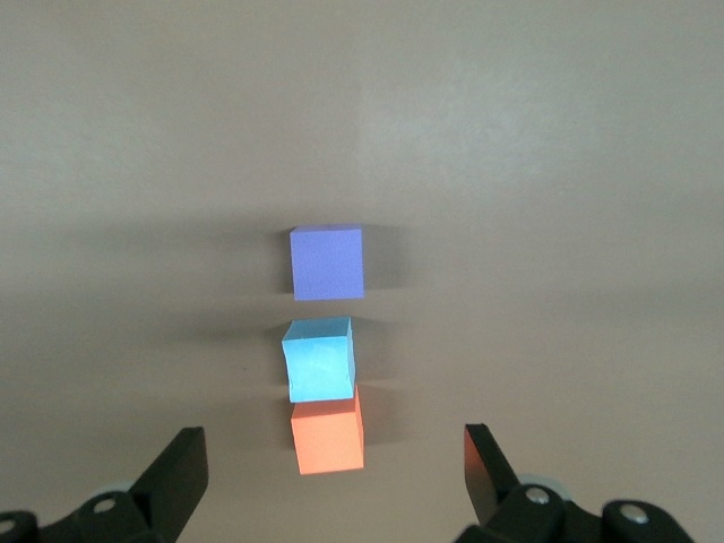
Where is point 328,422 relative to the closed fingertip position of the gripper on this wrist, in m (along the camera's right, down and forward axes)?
(-0.023, 0.079, 0.244)

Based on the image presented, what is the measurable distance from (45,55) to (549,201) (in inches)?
18.96

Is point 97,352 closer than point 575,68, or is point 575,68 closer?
point 575,68

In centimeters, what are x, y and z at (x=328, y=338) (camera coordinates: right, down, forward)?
(-3.2, 5.8, 39.0)

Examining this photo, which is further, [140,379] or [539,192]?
[140,379]

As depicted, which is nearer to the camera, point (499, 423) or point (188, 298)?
point (188, 298)

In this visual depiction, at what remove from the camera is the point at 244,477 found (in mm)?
489

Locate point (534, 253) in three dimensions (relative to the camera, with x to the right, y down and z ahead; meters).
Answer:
(0.168, -0.019, 0.433)

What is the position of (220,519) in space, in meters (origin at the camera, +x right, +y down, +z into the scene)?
(-0.168, 0.285, 0.502)

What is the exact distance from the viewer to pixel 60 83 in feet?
1.292

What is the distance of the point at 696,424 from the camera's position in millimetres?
477

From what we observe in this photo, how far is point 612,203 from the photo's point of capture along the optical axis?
0.422 metres

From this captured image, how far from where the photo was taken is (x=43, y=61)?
390 mm

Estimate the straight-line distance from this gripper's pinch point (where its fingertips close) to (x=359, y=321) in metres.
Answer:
0.285

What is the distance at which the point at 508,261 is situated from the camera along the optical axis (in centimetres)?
43.5

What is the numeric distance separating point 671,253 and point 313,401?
1.269 feet

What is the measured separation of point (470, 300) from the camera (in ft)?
1.455

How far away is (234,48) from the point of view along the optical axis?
0.389 metres

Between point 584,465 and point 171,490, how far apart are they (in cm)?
49.8

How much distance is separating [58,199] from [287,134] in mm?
232

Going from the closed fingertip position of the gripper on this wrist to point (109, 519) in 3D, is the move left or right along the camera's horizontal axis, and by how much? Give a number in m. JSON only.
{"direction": "left", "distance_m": 0.047}

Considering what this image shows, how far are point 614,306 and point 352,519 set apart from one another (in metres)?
0.374

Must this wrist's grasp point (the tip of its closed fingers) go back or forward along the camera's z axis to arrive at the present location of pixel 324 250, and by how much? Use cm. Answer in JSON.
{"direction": "forward", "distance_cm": 20.5}

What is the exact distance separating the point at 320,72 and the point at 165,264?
0.237 meters

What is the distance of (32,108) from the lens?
399mm
